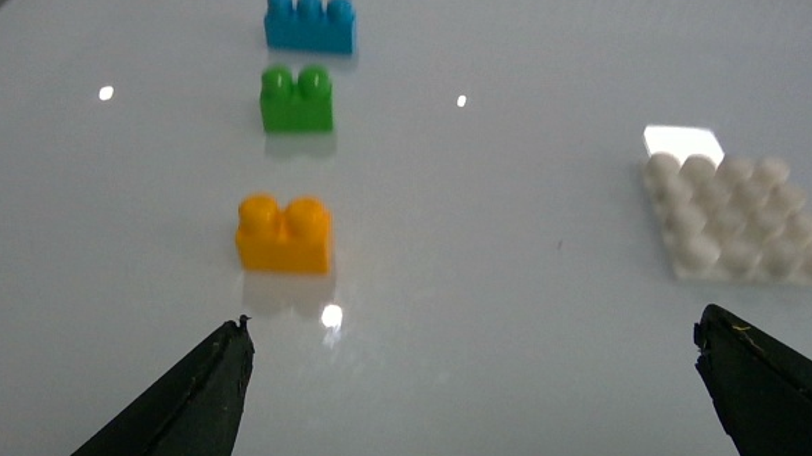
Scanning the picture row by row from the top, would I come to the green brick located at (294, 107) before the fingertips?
yes

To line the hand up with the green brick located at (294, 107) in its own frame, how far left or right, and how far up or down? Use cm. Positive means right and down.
-10.8, 10.9

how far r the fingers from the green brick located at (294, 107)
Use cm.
41.6

